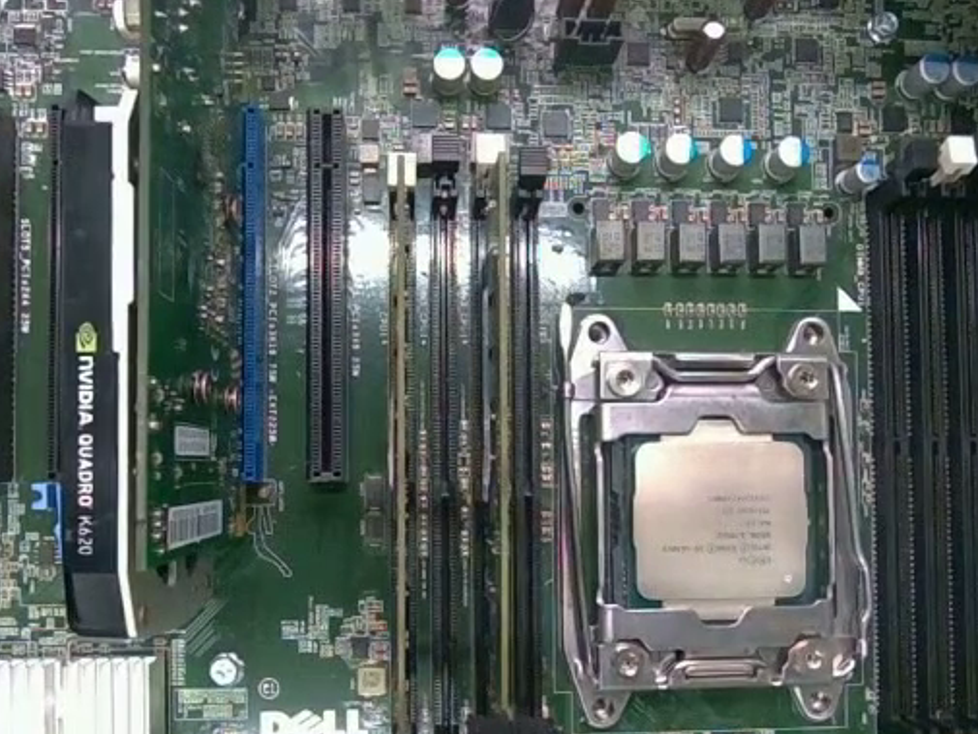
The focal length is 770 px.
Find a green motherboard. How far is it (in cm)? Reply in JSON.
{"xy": [281, 459], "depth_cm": 19.0}
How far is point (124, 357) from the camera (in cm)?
12.0
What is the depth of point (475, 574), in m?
0.19
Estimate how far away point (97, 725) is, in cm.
17.6
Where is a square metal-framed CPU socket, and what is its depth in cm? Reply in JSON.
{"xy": [711, 560], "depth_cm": 18.7}
